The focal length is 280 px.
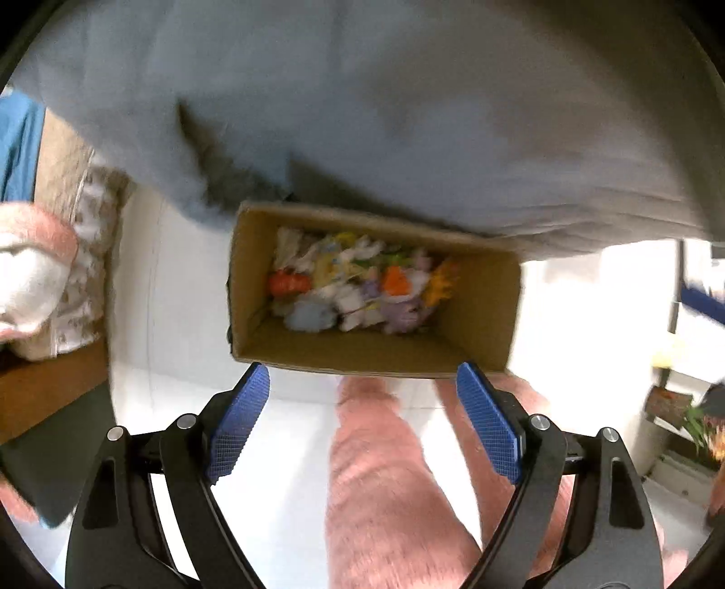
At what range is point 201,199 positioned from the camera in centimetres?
28.3

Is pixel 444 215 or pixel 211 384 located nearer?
pixel 444 215

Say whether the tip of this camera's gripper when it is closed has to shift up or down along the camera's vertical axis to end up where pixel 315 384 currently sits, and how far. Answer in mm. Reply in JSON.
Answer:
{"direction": "down", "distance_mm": 186}

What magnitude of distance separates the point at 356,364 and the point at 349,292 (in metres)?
0.155

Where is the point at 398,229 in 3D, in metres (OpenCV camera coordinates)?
(0.044, -0.084, 0.355)

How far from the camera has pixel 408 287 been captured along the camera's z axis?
1.592ft

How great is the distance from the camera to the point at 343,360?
0.348m

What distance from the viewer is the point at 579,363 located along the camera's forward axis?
0.796 metres

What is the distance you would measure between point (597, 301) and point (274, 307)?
1126 mm

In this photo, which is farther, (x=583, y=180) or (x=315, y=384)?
(x=315, y=384)

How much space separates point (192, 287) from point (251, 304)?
0.377m

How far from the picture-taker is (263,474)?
61.5 centimetres

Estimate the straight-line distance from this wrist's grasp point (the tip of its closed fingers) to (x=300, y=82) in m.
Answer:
0.172

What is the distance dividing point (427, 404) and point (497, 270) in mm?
481

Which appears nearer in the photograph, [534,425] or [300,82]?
[534,425]

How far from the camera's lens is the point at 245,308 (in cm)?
31.5

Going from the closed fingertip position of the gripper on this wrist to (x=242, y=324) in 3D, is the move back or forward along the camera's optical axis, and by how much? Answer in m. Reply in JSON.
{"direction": "forward", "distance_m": 0.171}

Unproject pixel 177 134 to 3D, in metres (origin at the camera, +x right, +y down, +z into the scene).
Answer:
(-0.158, -0.133, 0.162)

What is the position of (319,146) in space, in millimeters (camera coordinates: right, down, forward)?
(-41, -130, 216)

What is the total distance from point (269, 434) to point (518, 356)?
753 millimetres

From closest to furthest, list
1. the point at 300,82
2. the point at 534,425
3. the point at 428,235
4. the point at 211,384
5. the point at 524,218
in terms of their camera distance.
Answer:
the point at 534,425
the point at 300,82
the point at 524,218
the point at 428,235
the point at 211,384

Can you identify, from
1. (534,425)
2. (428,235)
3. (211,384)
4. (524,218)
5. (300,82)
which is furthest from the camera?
(211,384)

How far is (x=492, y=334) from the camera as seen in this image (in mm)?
376

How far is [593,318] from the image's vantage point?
2.628 feet

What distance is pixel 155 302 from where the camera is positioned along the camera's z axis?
1.880 ft

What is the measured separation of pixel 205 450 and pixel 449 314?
0.490 meters

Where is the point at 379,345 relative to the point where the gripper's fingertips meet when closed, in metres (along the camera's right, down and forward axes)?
(0.022, 0.047, 0.301)
